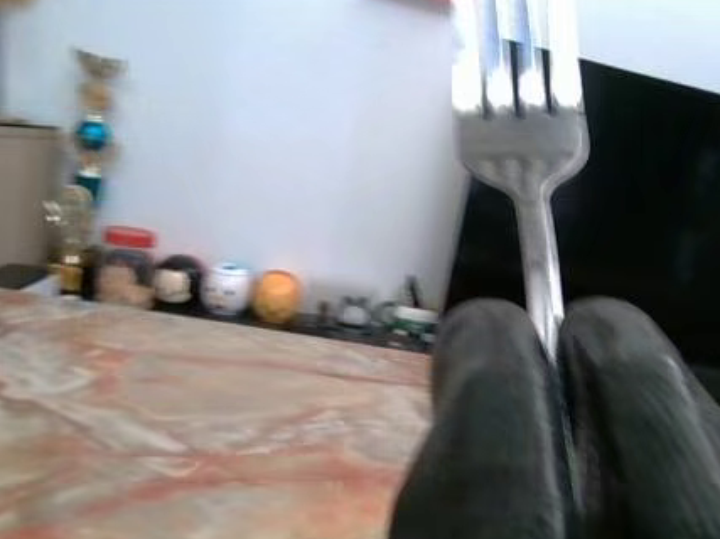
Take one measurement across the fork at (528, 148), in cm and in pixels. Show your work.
Physical span: about 2.2 cm
Edge pixels: (460, 156), (587, 142)
Span in the image = sqrt((587 - 460)^2 + (156 - 142)^2) = 128 px
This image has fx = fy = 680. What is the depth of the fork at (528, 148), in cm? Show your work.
Distance = focal length * physical span / span in the image = 680 * 2.2 / 128 = 11.7 cm
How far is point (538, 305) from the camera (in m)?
0.10
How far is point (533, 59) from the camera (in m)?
0.12
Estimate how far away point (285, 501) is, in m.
0.47
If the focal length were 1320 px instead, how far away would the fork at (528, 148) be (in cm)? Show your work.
Distance = focal length * physical span / span in the image = 1320 * 2.2 / 128 = 22.7 cm
